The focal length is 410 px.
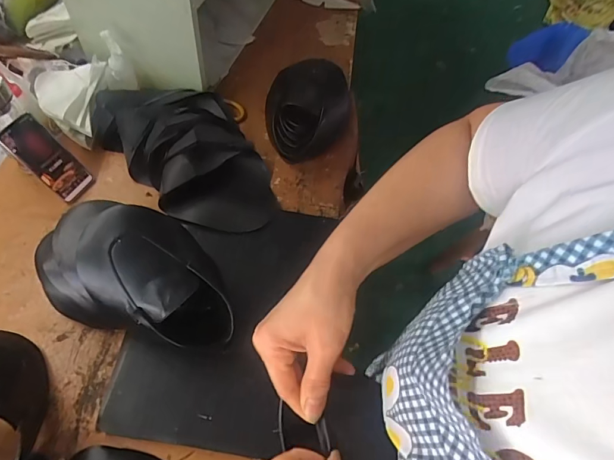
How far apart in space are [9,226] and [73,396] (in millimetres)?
335

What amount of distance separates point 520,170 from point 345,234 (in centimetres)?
13.8

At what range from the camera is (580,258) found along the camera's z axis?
21.8cm

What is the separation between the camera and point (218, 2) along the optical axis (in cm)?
105.9

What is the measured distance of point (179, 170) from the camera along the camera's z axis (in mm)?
746

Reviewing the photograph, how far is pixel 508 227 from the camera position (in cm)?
30.2

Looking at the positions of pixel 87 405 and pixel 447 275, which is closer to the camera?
pixel 87 405

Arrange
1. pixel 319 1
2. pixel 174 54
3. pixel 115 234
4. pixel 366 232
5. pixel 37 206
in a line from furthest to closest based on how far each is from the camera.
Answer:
pixel 319 1, pixel 174 54, pixel 37 206, pixel 115 234, pixel 366 232

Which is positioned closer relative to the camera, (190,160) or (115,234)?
(115,234)

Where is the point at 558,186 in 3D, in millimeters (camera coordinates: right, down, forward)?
(155, -27, 267)

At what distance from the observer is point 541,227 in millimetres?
268

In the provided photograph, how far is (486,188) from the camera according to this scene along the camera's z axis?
13.94 inches

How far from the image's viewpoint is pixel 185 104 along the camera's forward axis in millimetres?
830

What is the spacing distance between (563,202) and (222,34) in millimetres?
958

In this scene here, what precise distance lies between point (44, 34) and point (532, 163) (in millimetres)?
1141

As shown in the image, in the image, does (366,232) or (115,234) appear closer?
(366,232)

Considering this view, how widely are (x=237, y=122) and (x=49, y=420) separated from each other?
0.64 metres

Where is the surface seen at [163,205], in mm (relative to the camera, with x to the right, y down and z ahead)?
(-261, -45, 737)

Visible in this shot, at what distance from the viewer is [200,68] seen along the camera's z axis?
869mm

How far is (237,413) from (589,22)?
101.11 inches

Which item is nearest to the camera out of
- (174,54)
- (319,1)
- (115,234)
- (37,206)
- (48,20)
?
(115,234)

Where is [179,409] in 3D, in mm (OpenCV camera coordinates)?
(-180, 253, 574)

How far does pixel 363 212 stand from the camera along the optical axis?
0.36 meters
